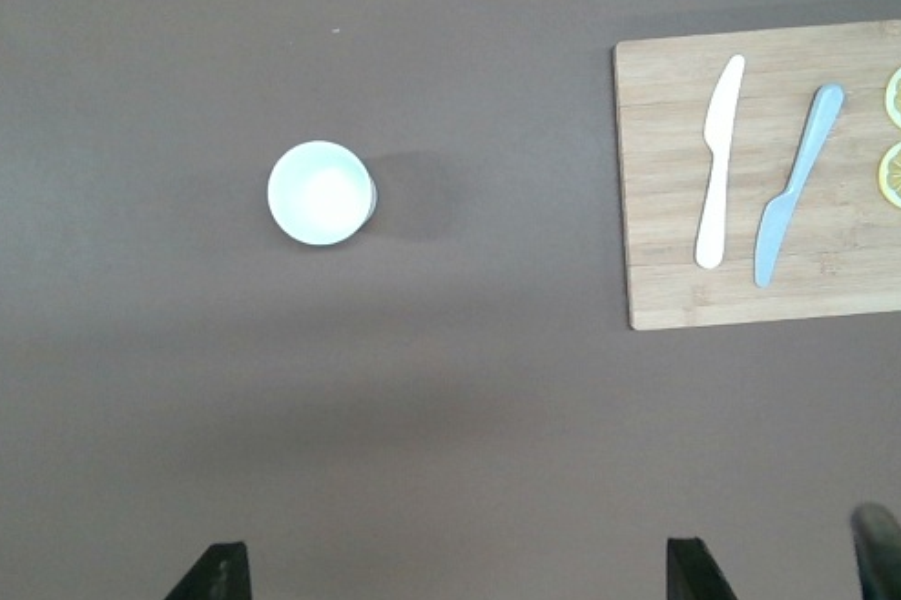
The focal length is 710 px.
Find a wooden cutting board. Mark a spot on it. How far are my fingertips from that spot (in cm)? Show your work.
Where the fingertips would meet: pixel (457, 549), depth ≈ 16.4 cm
Wooden cutting board: pixel (858, 254), depth ≈ 59.0 cm
Forward = object depth - fingertip depth = 59.0 - 16.4 = 42.6 cm
Right of the fingertips ≈ 30.8 cm
Down from the fingertips ≈ -9.2 cm
Distance = √(forward² + right² + down²) = √(42.6² + 30.8² + (-9.2)²) = 53.4 cm
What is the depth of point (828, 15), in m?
0.58
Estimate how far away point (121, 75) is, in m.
0.59
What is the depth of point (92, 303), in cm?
60.9
